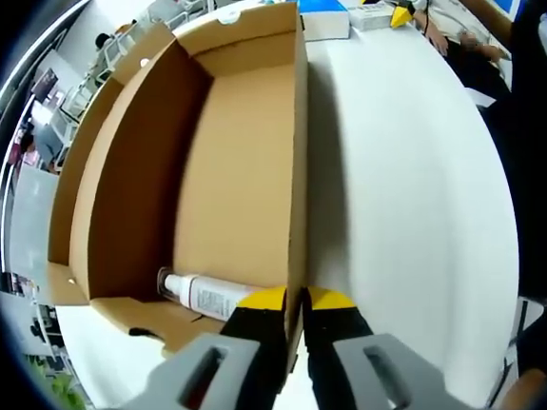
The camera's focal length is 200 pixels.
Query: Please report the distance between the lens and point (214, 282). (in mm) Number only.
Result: 138
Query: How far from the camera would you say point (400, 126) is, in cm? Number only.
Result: 15.6
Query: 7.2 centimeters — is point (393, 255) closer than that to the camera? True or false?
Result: false
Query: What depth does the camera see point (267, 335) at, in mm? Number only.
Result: 64
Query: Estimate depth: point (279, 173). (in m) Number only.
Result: 0.170
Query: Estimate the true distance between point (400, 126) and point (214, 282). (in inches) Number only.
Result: 8.4
